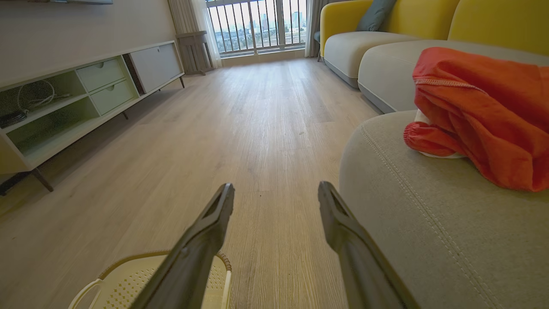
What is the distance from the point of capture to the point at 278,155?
104.6 cm

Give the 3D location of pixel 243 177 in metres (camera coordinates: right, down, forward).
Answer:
(-0.134, 0.102, 0.935)

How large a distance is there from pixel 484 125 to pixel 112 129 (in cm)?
211.8

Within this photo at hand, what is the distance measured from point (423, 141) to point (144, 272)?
0.58m

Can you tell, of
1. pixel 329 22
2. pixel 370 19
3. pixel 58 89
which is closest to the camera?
pixel 58 89

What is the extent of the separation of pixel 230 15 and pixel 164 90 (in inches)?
68.73

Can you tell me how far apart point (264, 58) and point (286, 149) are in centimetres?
287.8

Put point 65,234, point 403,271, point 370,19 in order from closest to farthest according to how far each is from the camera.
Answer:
point 403,271 < point 65,234 < point 370,19

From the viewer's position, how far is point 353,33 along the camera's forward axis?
2133 millimetres

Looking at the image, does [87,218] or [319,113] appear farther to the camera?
[319,113]

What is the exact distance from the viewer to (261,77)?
100.61 inches

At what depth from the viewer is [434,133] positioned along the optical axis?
269mm

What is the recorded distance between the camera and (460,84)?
0.724 ft

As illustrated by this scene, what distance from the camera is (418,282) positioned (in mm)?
235

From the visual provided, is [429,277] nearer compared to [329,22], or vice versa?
[429,277]

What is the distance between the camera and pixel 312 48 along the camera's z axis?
331.6 cm

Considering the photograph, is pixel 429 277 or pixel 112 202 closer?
pixel 429 277

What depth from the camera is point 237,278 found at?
558mm

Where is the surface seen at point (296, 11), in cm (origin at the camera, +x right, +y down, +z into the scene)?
(37.0, -232.8, 341.2)

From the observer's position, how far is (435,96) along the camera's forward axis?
240 millimetres

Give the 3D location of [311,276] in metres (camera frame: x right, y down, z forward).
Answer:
(0.096, 0.313, 0.542)

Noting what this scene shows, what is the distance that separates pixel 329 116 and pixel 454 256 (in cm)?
120.6

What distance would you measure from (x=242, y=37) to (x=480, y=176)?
12.759 feet
